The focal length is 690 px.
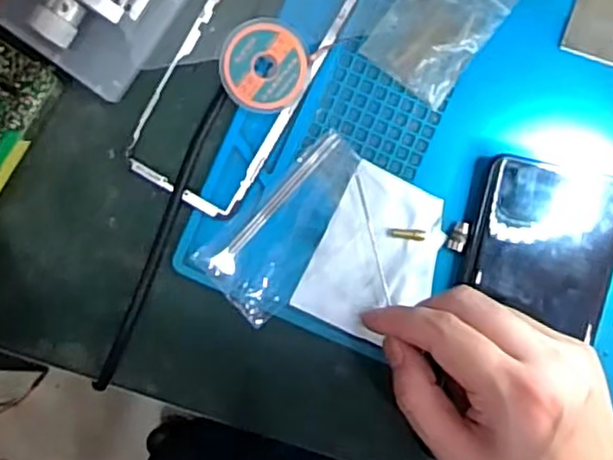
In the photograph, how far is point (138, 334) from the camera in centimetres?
36.4

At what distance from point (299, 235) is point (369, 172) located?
5.0 cm

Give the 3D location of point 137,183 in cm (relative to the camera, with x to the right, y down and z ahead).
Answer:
(-8.9, -2.4, 35.8)

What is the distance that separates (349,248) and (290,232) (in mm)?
33

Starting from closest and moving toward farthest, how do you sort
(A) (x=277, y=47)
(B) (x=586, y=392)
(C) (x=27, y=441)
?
(B) (x=586, y=392)
(A) (x=277, y=47)
(C) (x=27, y=441)

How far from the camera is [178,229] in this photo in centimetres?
36.2

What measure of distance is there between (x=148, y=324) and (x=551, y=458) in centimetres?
20.5

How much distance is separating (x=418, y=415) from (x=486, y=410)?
0.120ft

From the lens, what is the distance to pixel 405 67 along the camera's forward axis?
36.5 cm

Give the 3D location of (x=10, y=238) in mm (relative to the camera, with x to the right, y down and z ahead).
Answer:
(-156, 4, 358)

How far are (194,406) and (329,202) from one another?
0.134 metres

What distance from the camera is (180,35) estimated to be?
1.157 feet

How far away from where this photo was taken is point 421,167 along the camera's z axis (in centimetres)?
37.1

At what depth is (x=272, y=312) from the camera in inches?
14.47

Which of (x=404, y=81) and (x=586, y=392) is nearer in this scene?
(x=586, y=392)

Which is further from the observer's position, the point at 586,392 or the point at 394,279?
the point at 394,279

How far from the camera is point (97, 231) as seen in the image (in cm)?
35.8

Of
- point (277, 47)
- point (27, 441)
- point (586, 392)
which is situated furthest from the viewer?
point (27, 441)

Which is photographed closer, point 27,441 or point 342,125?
point 342,125

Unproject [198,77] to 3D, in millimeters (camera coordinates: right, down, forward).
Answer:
(-57, -80, 358)

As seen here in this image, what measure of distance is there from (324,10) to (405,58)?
0.162 feet

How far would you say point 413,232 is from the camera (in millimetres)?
370

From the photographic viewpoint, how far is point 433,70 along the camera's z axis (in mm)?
365
